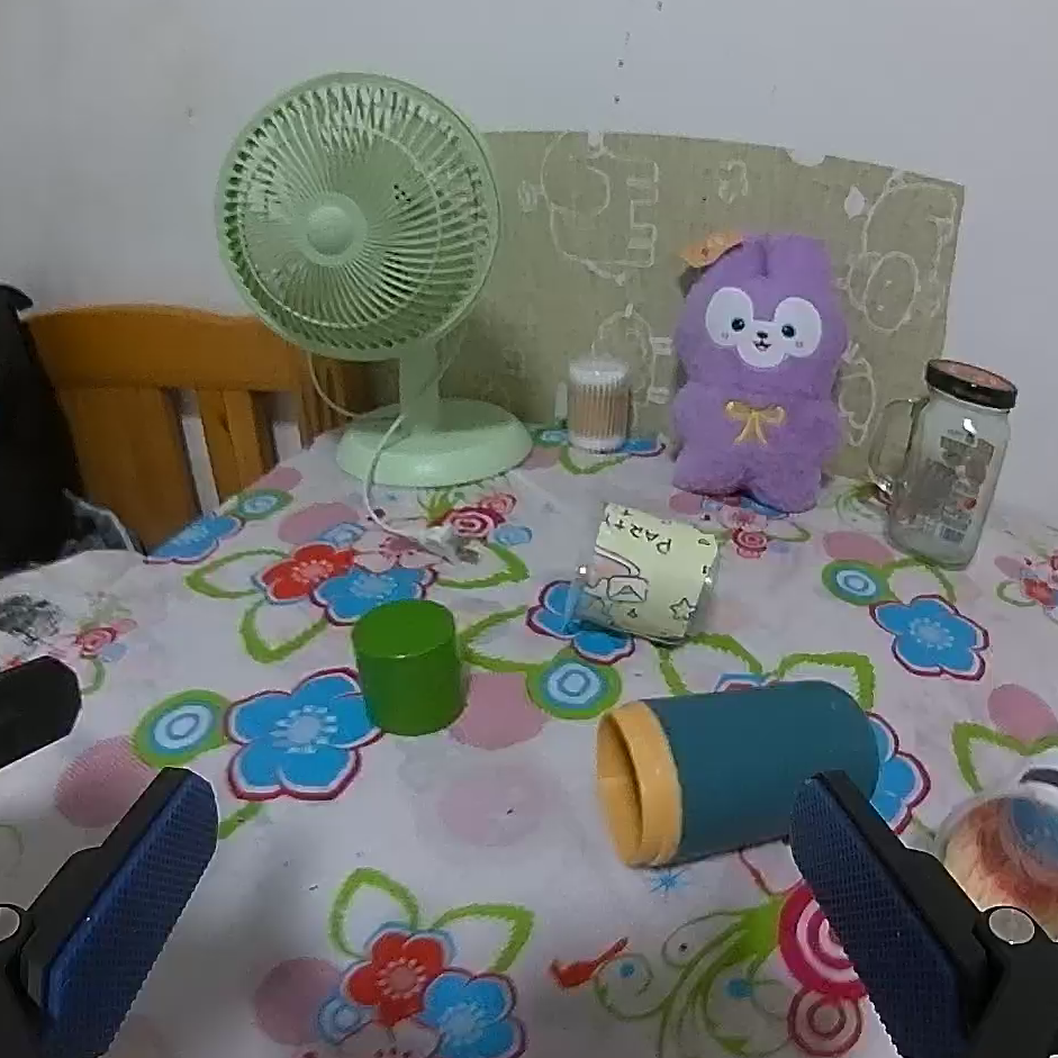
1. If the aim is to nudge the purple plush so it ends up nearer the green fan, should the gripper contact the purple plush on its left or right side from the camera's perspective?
right
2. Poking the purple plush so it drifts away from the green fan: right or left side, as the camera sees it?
left
